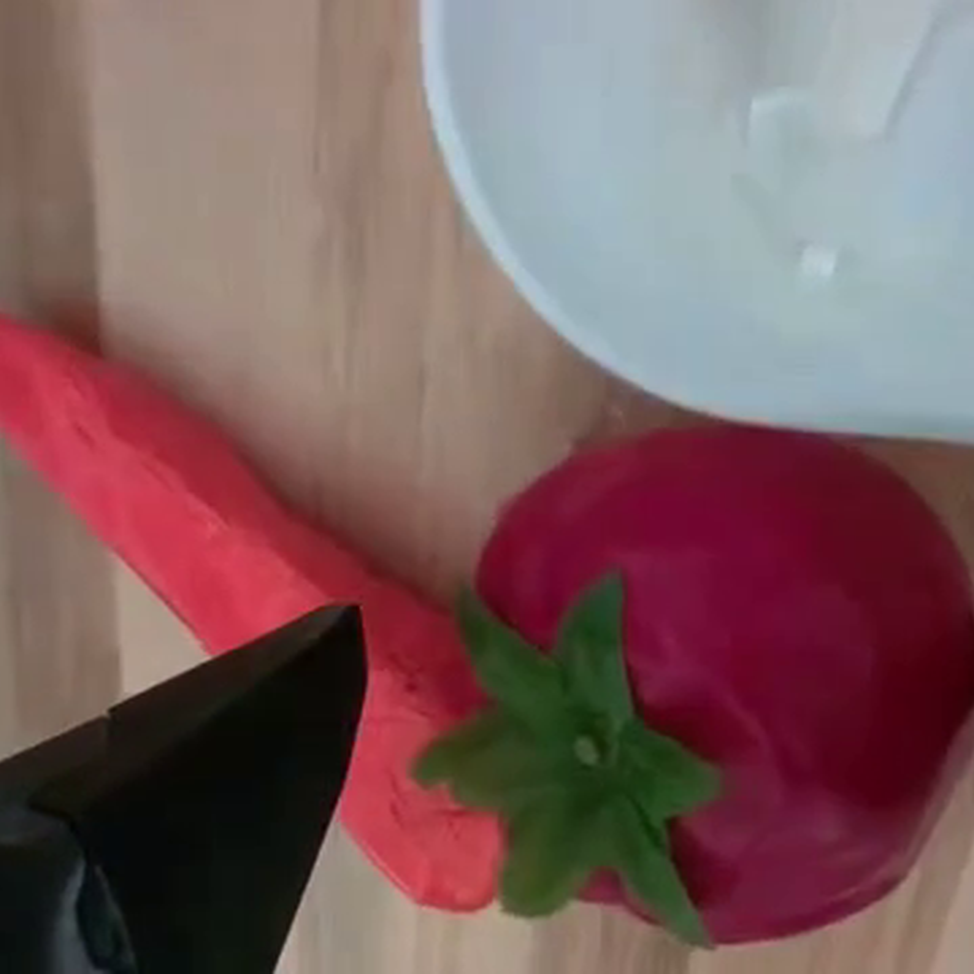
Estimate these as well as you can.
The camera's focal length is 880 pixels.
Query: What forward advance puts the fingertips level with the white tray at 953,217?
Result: around 3.3 centimeters
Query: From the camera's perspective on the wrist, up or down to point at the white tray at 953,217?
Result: up
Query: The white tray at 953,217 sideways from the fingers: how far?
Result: right: 3.9 centimeters
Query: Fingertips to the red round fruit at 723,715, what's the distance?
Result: around 2.0 centimeters
